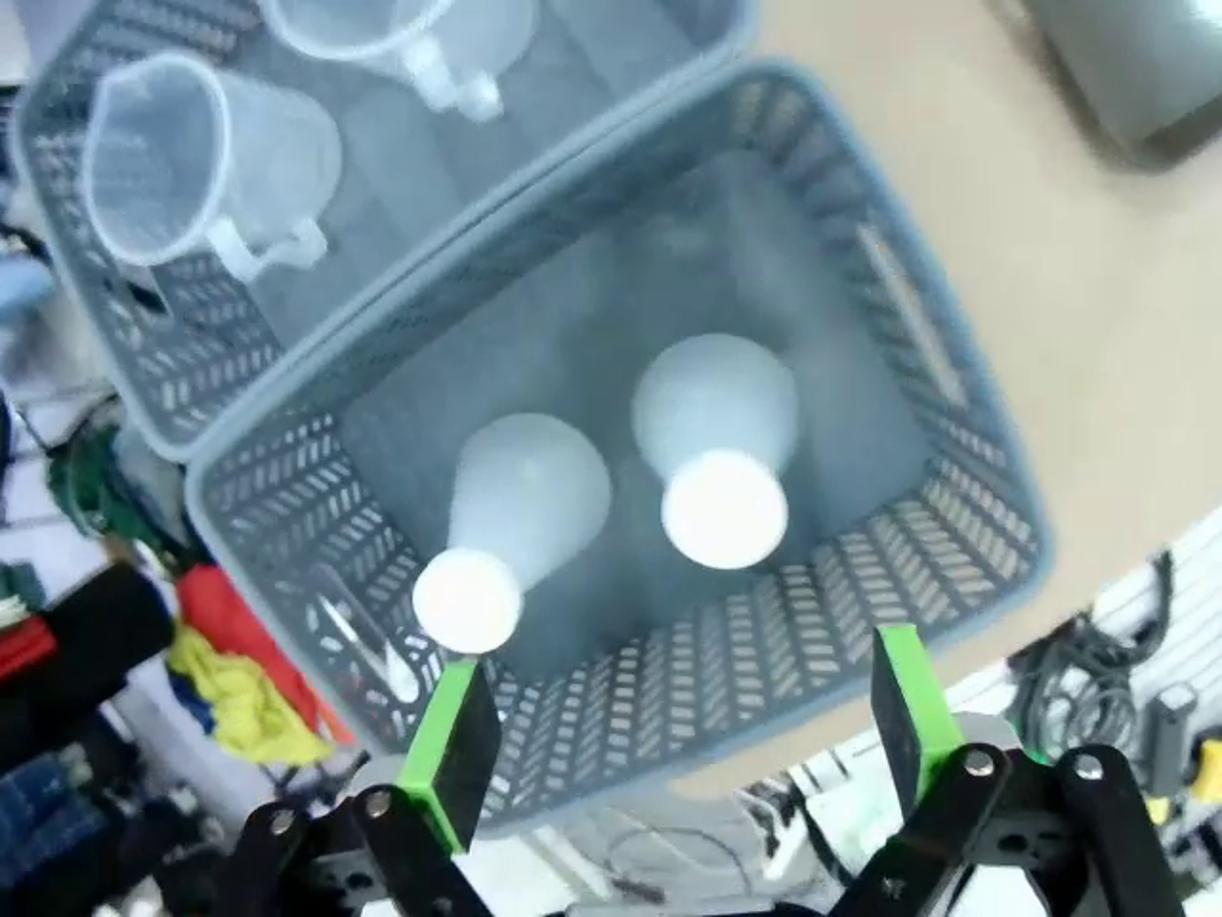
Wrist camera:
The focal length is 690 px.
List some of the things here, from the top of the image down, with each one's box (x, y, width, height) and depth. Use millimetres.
gray plastic basket: [13, 0, 741, 460]; 294 mm
clear plastic cup: [260, 0, 278, 120]; 243 mm
clear plastic cup: [82, 52, 260, 231]; 277 mm
gray plastic basket: [187, 63, 865, 766]; 320 mm
black cable: [1010, 550, 164, 210]; 508 mm
red cloth: [176, 565, 177, 178]; 1274 mm
yellow cloth: [168, 623, 162, 143]; 1249 mm

